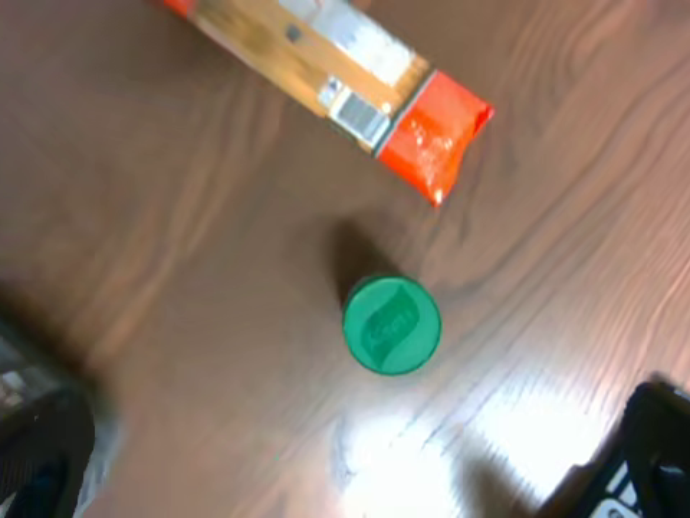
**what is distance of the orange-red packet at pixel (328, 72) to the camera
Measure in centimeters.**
36.1cm

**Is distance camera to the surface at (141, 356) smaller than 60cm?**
yes

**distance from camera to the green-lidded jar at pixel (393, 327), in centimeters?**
30.8cm

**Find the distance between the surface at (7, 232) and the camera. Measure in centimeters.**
39.9cm

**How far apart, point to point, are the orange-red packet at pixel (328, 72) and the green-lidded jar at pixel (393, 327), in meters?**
0.201m

